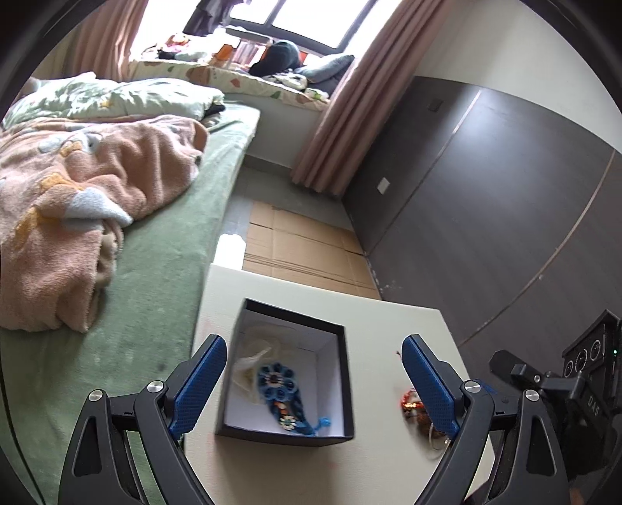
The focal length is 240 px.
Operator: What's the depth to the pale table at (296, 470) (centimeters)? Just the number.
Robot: 15.8
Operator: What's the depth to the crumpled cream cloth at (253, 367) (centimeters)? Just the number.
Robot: 20.3
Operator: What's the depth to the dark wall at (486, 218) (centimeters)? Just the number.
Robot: 67.9
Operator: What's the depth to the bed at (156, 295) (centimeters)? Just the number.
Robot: 21.8
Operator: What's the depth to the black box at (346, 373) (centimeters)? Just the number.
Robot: 19.6
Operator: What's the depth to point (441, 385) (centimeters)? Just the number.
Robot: 7.1
